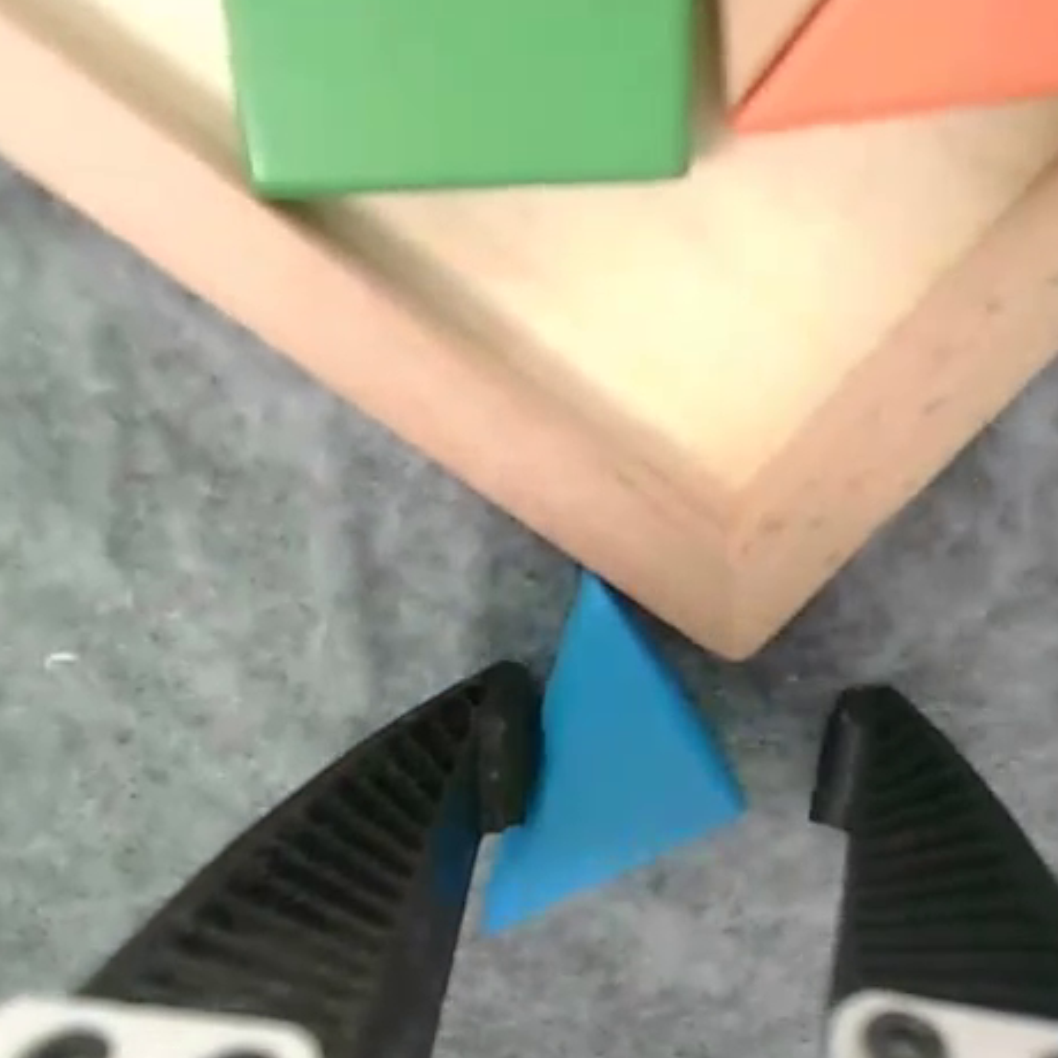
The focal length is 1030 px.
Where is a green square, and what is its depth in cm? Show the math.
Location: (456, 77)
Edge pixels: (238, 89), (688, 89)
Size in the image = 688 - 238 = 450 px
Real size ≈ 3.4 cm
Depth = focal length * real size / size in the image = 1030 * 3.4 / 450 = 7.8 cm
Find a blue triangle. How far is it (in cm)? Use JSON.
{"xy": [617, 776], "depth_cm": 11.0}
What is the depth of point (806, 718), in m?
0.117
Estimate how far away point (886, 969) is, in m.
0.082
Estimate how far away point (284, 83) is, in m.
0.078
